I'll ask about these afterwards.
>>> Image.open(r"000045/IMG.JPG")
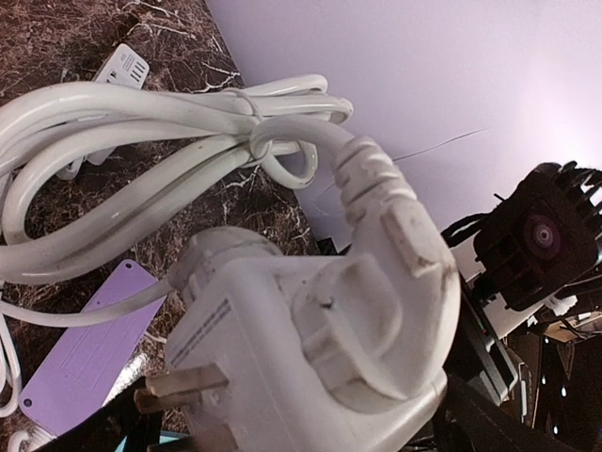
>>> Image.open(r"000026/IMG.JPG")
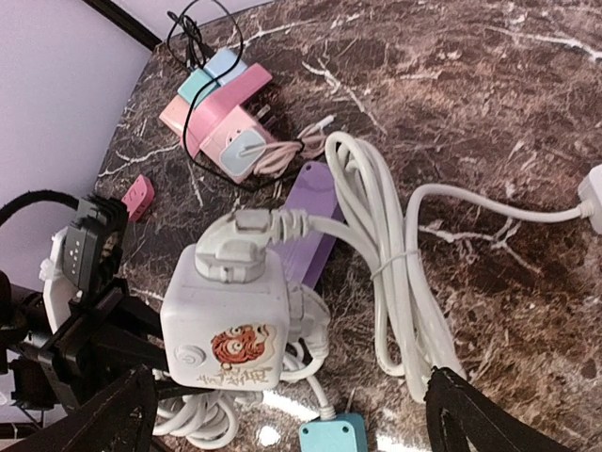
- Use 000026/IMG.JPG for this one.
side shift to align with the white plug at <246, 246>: 2.1 cm left.
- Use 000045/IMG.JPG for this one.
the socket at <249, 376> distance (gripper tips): 4.1 cm.
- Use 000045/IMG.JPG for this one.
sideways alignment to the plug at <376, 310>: 1.3 cm right.
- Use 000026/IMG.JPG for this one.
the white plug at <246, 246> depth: 14.1 cm.
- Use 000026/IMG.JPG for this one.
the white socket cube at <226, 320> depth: 13.0 cm.
